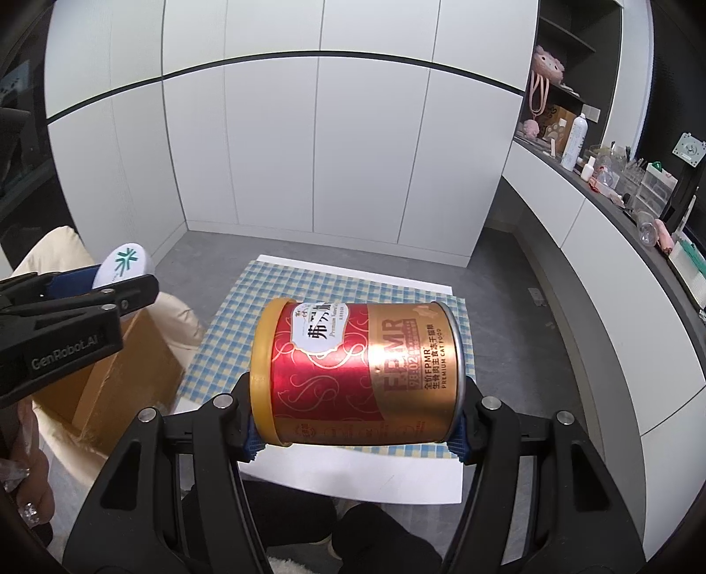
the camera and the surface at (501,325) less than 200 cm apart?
Yes.
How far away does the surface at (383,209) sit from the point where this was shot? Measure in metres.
1.333 m.
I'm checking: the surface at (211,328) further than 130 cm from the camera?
No.
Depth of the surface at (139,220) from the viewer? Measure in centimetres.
108.4 cm.
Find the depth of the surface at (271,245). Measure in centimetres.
150.0 cm.
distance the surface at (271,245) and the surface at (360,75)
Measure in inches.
40.0 in.
